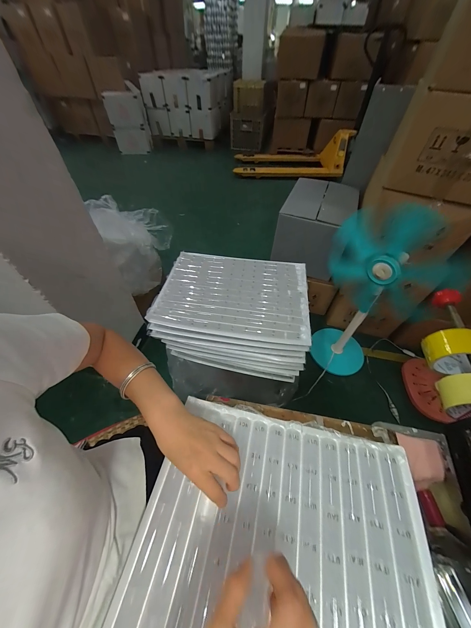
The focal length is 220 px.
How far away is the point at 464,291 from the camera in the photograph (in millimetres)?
900

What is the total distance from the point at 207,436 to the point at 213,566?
0.454 ft

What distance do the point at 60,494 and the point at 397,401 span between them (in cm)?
126.5

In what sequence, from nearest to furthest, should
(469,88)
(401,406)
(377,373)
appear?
(469,88), (401,406), (377,373)

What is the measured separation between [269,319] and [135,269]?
692 mm

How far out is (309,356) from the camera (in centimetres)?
115.3

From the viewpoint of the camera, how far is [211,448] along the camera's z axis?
0.897 ft

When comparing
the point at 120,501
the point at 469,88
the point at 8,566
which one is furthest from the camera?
the point at 469,88

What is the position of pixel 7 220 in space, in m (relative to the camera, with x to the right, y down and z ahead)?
(-0.619, -0.254, 0.597)

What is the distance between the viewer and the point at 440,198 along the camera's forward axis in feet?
2.48

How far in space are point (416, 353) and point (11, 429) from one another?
1516mm

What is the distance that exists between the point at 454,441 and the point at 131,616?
0.47m

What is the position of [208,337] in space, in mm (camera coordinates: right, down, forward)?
(-77, 66, 627)

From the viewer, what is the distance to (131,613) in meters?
0.24

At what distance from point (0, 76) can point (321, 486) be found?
931 mm

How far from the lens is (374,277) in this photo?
73.2cm

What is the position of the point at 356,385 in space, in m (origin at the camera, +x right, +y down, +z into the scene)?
(0.597, 0.350, 1.083)

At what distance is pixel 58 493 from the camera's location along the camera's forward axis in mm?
166

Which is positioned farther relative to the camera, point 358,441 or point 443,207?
point 443,207

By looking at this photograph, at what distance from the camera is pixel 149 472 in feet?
1.19

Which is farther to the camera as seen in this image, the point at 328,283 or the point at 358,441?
the point at 328,283

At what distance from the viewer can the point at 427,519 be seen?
36.0 cm

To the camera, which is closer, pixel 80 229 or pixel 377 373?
pixel 80 229
